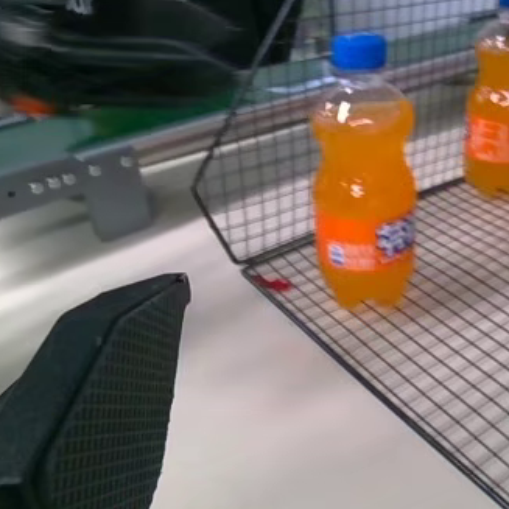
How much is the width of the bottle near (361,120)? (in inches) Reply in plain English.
Width-wise, the bottle near (361,120) comes in at 2.0 in.

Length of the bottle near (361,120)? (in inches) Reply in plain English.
Lengthwise, the bottle near (361,120) comes in at around 5.8 in.

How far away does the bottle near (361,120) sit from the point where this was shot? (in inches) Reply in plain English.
From where the picture was taken, the bottle near (361,120) is about 12.6 in away.

